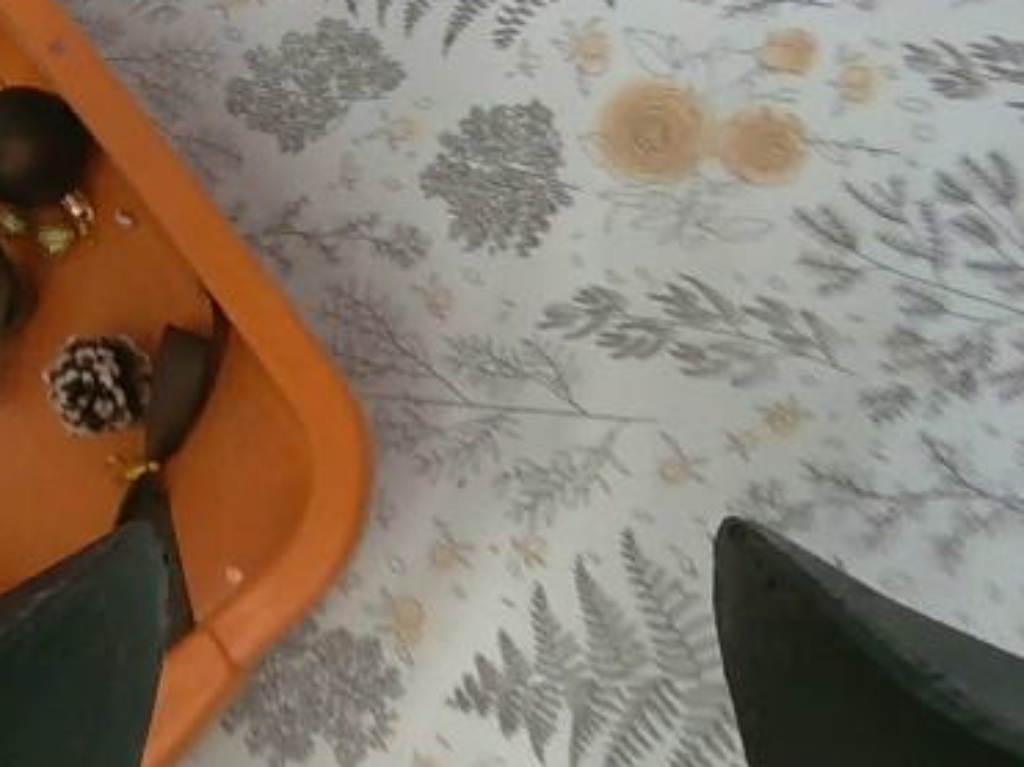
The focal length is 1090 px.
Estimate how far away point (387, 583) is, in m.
0.399
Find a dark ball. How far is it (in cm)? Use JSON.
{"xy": [28, 144], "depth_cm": 41.4}
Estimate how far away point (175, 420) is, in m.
0.404
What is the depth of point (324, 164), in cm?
43.2
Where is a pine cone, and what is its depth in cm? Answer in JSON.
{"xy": [95, 379], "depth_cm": 39.4}
